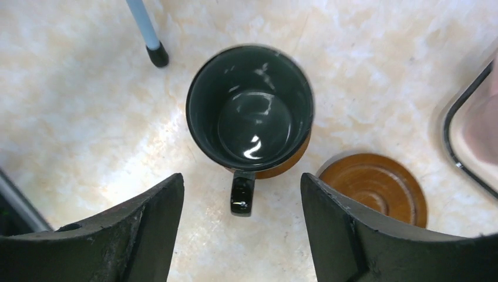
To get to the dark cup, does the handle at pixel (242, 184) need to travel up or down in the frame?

Up.

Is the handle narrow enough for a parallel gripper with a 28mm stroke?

Yes.

